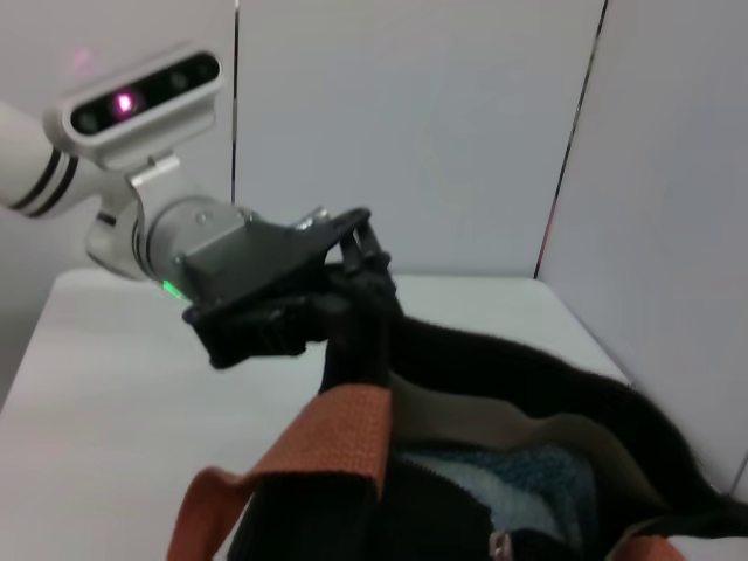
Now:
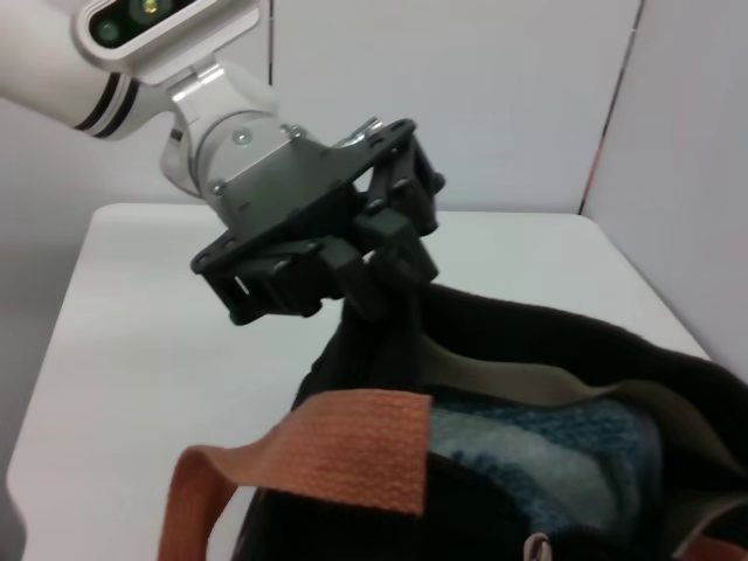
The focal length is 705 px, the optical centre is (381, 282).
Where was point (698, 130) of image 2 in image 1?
[638, 200]
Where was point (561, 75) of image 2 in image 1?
[511, 149]
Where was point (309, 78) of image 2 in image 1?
[271, 150]
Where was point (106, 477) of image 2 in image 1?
[53, 538]
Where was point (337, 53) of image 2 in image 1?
[298, 126]
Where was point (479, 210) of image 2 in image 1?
[438, 275]
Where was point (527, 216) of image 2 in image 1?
[484, 281]
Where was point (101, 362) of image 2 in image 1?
[54, 424]
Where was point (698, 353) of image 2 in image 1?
hidden
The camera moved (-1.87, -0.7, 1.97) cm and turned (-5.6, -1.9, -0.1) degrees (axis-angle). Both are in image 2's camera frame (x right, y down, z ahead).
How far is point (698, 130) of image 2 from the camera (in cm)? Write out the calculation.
In image 1: (638, 200)
Lens distortion: small
Corrected for the turn = (638, 200) rotated by (5.6, 1.9, 0.1) degrees = (670, 128)
Parallax in x = 670 - 698 = -28 px
Pixels from centre = 670 - 381 = 289 px
Depth = (focal length × move right - pixels from centre × move ahead) / parallax = (705 × (-1.87) - 289 × 1.97) / (-28) = (-1318.35 - 569.33) / (-28) = -1887.68 / (-28) = 67.4 cm
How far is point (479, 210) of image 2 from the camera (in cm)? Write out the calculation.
In image 1: (438, 275)
Lens distortion: small
Corrected for the turn = (438, 275) rotated by (5.6, 1.9, 0.1) degrees = (462, 206)
Parallax in x = 462 - 479 = -17 px
Pixels from centre = 462 - 381 = 81 px
Depth = (focal length × move right - pixels from centre × move ahead) / parallax = (705 × (-1.87) - 81 × 1.97) / (-17) = (-1318.35 - 159.57) / (-17) = -1477.92 / (-17) = 86.9 cm
